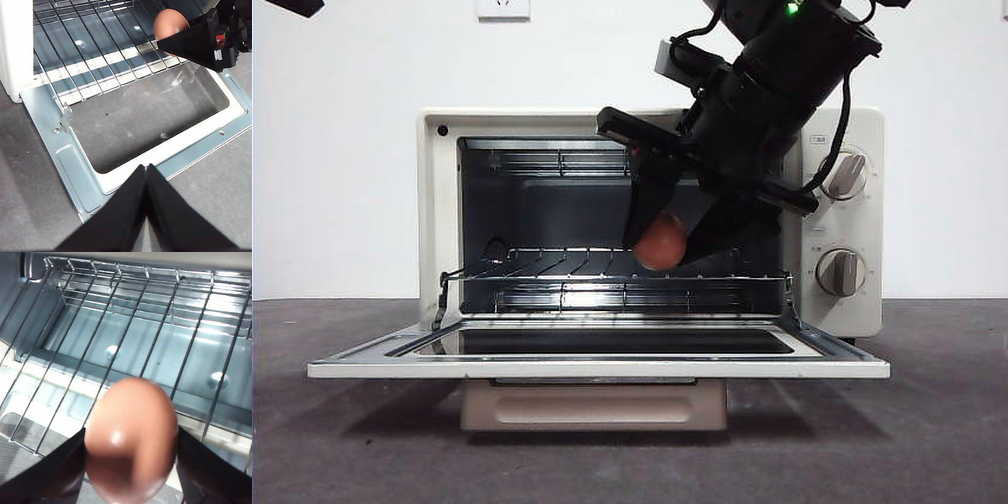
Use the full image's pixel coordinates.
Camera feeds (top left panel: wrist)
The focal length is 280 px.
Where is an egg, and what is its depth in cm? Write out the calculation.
Pixel: (168, 22)
Endpoints: (153, 27), (183, 16)
Span in the image = sqrt((183 - 153)**2 + (27 - 16)**2) = 32 px
Physical span ~ 4.0 cm
Distance from the camera = focal length * physical span / span in the image = 280 * 4.0 / 32 = 35.0 cm
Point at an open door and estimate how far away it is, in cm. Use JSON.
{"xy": [85, 189], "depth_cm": 30.8}
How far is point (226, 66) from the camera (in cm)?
31.8
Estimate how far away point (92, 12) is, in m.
0.43
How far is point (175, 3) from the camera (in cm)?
47.1
